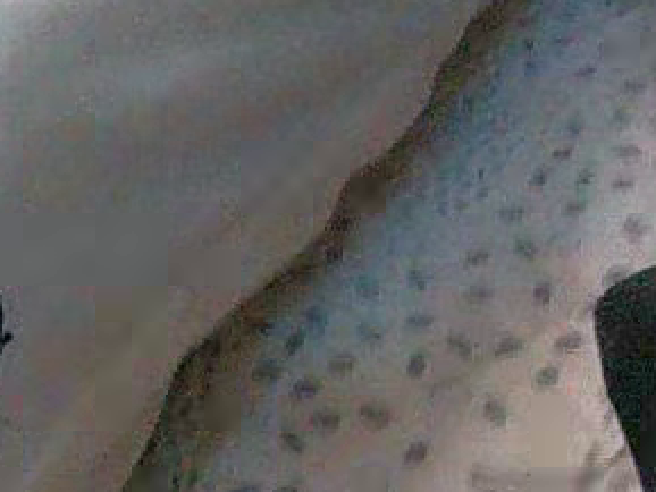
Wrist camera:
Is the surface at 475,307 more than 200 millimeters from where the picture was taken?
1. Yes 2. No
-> 1
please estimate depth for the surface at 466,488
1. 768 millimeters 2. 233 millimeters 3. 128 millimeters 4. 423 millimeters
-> 2
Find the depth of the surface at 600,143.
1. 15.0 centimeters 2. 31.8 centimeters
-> 2
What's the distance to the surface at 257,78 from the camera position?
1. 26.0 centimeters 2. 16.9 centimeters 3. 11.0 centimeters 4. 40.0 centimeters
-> 2
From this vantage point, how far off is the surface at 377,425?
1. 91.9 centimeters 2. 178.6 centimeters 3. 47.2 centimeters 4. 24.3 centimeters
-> 4
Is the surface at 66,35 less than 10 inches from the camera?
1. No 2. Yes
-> 2
